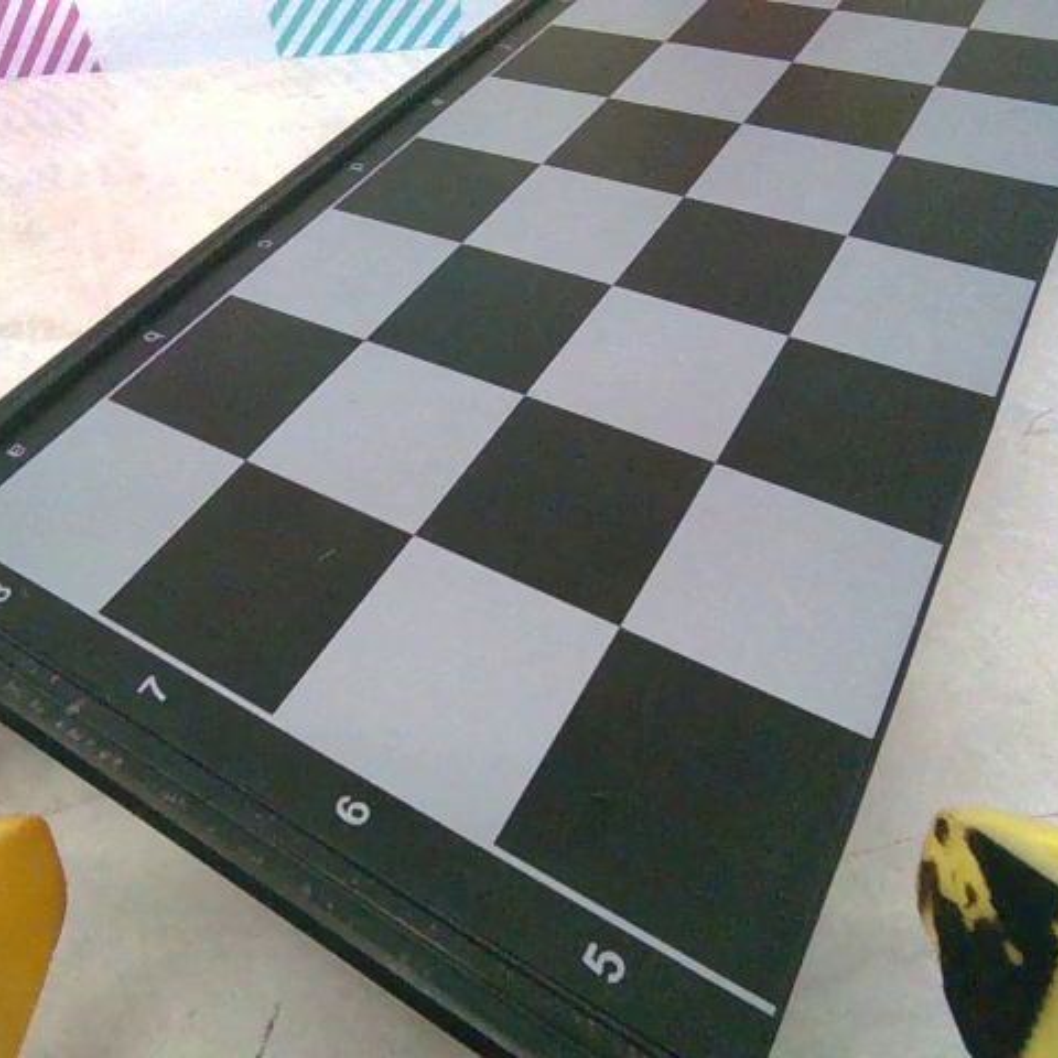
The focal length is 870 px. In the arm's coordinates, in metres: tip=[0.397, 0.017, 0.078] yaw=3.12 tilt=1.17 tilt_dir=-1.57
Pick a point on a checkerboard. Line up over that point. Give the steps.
Checkerboard: at (552, 441)
Spot straight below the gripper: (500, 929)
Error right in the picture ≈ 0.012 m
Error up in the picture ≈ 0.086 m
Picture right, in the arm's axes = (cos(yaw), sin(yaw)) = (cos(3.12), sin(3.12)) = (-1.000, 0.022)
Picture up, in the arm's axes = (-sin(yaw), cos(yaw)) = (-0.022, -1.000)
Move = error right × picture right + error up × picture up = 0.012 × (-1.000, 0.022) + 0.086 × (-0.022, -1.000) = (-0.014, -0.086) m
Target = tip + move = (0.397, 0.017) + (-0.014, -0.086) = (0.383, -0.069) m
Distance to move = √((-0.014)² + (-0.086)²) = 0.087 m
Lined up already (within 0.02 m)? 0.087 ≥ 0.02, so no
